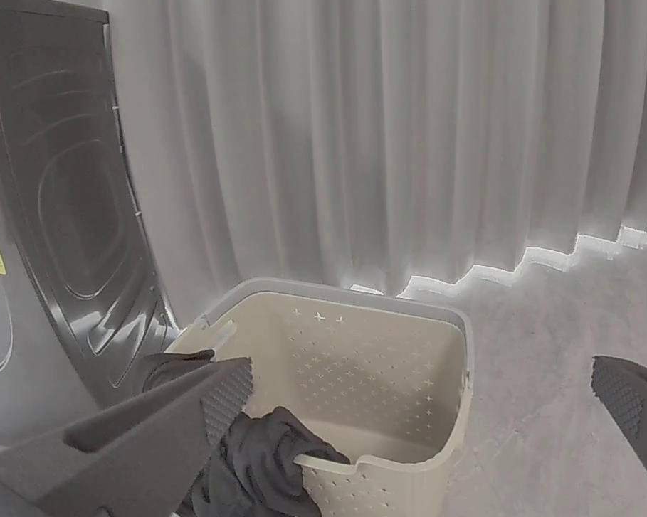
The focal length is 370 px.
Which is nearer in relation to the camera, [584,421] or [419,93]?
[584,421]

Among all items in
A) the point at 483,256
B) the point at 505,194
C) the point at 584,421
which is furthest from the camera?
the point at 483,256

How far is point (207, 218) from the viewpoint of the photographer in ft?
3.22

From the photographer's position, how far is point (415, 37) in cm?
75.6

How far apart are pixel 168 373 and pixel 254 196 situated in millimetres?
577

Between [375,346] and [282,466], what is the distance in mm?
262

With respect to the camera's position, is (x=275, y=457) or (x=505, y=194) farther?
(x=505, y=194)

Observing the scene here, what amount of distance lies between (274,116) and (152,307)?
545 millimetres

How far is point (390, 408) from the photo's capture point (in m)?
0.66

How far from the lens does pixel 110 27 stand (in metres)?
0.67

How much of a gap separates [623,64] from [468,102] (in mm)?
567

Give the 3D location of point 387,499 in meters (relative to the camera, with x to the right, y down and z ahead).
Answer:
(0.054, 0.260, 0.369)

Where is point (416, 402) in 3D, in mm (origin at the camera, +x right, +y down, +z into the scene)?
(148, 251, 619)

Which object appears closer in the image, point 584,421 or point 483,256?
point 584,421

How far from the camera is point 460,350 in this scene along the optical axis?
479 millimetres

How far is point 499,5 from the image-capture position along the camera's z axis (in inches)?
27.59

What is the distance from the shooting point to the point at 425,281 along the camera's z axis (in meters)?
1.13

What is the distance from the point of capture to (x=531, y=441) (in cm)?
62.1

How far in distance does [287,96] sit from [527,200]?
0.73 meters

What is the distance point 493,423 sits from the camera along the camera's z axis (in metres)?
0.68

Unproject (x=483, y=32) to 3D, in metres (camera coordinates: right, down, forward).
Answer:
(0.373, -0.548, 0.727)

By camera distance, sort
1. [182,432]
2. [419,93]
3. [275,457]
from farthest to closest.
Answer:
[419,93]
[275,457]
[182,432]

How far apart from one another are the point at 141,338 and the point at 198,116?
516mm
